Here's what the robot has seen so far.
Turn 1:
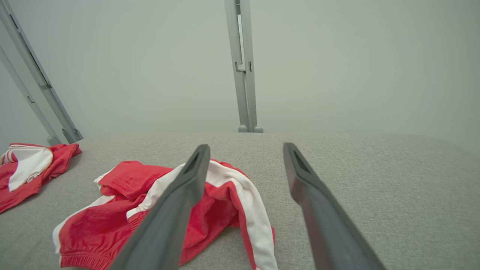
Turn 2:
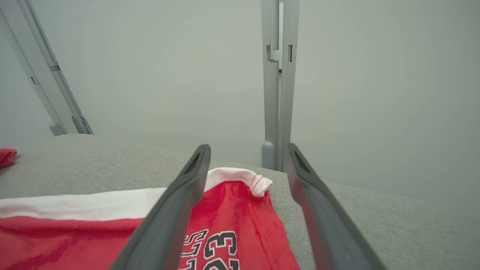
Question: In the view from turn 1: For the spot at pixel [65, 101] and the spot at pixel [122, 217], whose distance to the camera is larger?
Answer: the spot at pixel [65, 101]

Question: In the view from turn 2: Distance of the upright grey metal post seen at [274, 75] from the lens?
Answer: roughly 456 mm

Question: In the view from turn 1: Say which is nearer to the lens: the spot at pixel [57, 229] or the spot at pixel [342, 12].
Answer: the spot at pixel [57, 229]

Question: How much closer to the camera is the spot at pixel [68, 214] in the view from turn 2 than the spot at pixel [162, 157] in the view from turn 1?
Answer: 250 mm

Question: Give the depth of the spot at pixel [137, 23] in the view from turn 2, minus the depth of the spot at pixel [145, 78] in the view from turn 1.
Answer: -245 mm

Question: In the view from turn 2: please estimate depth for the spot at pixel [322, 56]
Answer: roughly 387 mm

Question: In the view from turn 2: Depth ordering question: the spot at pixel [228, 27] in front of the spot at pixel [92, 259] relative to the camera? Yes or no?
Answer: no

